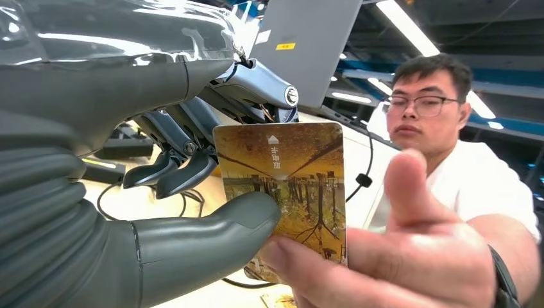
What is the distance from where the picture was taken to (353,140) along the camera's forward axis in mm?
449

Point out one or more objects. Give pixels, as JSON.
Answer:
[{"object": "ID card", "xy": [283, 193]}]
